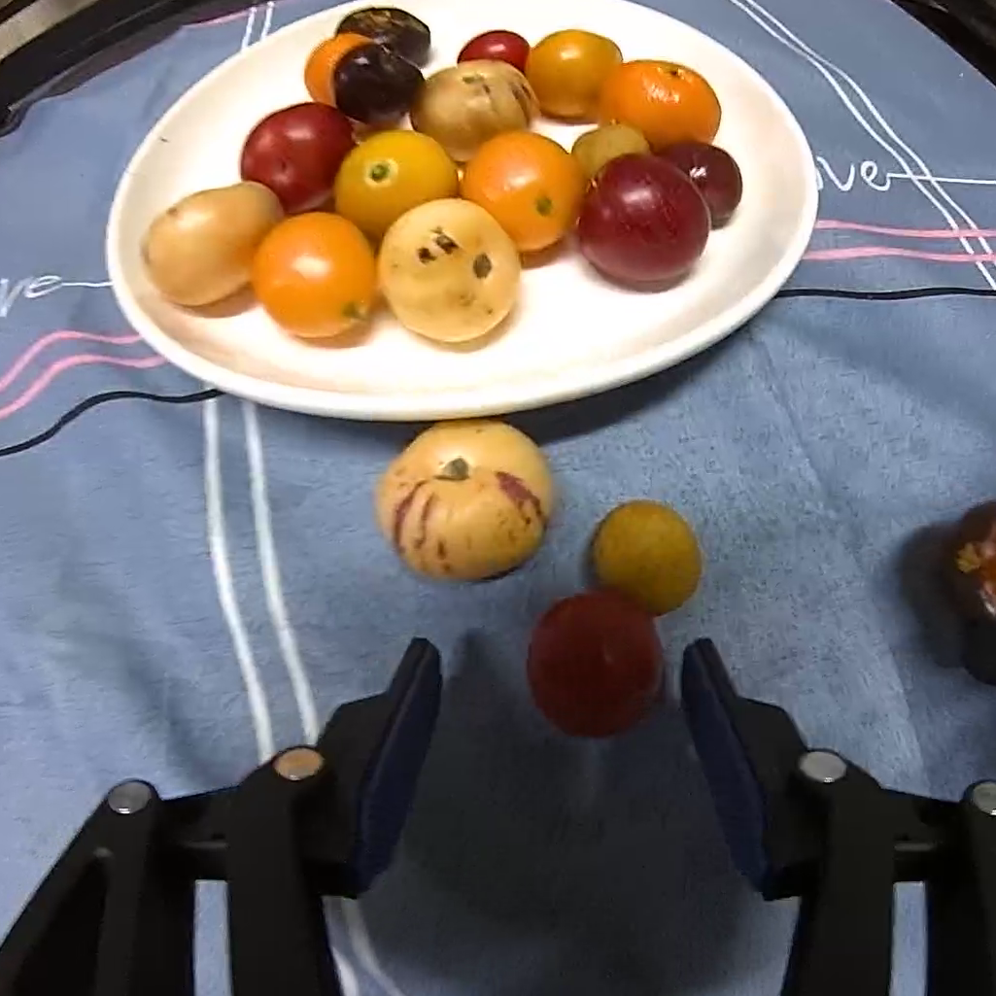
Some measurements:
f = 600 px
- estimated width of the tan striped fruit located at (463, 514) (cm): 4
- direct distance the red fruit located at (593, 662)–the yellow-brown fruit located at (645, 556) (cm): 3
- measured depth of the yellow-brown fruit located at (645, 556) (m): 0.13
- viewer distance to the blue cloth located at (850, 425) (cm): 17
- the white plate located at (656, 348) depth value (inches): 5
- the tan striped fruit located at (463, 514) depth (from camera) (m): 0.13
